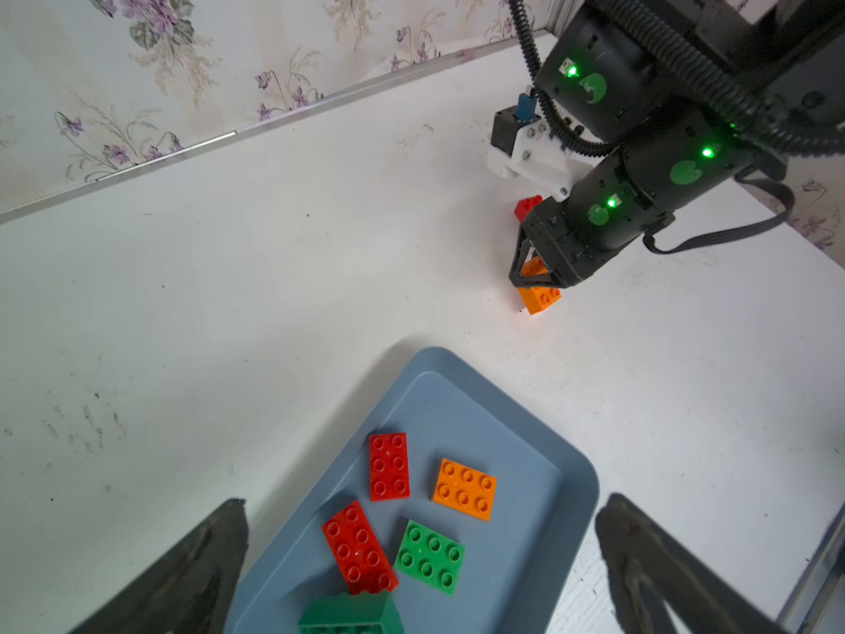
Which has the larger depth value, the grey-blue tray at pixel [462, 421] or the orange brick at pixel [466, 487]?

the grey-blue tray

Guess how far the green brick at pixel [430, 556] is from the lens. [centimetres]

about 26.9 centimetres

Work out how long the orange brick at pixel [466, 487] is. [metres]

about 0.048 metres

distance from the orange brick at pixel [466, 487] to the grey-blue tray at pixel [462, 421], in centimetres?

about 5.9 centimetres

